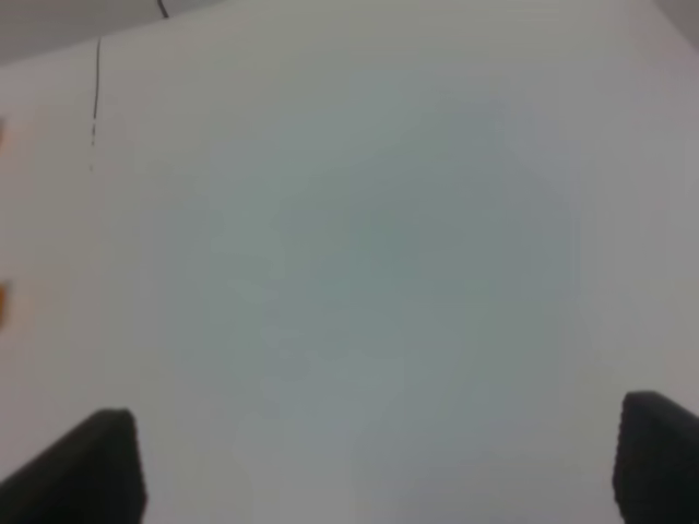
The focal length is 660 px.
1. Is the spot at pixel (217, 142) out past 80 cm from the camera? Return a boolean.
false
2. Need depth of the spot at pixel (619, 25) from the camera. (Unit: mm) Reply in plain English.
The camera sees the spot at pixel (619, 25) at a depth of 612 mm.
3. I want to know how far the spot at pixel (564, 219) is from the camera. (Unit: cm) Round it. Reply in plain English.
The camera is separated from the spot at pixel (564, 219) by 47 cm.
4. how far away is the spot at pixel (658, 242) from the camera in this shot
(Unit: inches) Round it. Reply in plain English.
Relative to the camera, the spot at pixel (658, 242) sits at a depth of 18 in.
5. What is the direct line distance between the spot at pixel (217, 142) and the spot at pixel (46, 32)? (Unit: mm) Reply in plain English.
Between the spot at pixel (217, 142) and the spot at pixel (46, 32), the distance is 259 mm.
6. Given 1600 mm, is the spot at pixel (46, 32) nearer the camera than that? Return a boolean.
true
